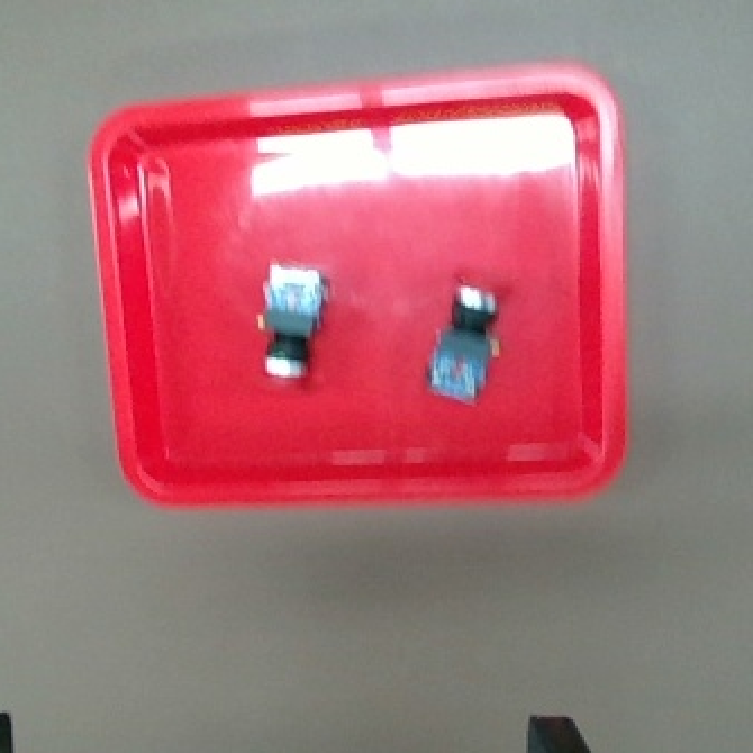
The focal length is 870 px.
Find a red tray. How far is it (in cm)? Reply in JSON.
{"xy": [414, 187], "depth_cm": 55.8}
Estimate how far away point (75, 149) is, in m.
0.588
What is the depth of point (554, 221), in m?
0.549
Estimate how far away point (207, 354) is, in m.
0.597
